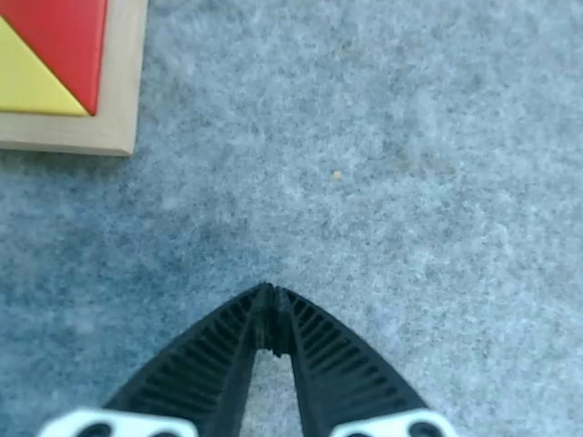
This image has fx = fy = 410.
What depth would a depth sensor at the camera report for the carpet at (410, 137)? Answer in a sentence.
I'd say 5.6 inches.
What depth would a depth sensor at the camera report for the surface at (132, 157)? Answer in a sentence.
I'd say 5.2 inches.
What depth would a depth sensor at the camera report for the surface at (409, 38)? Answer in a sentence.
I'd say 5.8 inches.
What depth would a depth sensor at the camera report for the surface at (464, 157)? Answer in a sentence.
I'd say 5.6 inches.
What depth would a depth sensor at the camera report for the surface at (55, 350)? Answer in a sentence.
I'd say 4.9 inches.
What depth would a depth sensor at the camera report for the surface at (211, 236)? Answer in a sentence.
I'd say 5.2 inches.
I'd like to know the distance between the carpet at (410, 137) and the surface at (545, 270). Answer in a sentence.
The distance is about 2.6 inches.
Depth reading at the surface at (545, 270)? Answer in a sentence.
It's about 5.6 inches away.
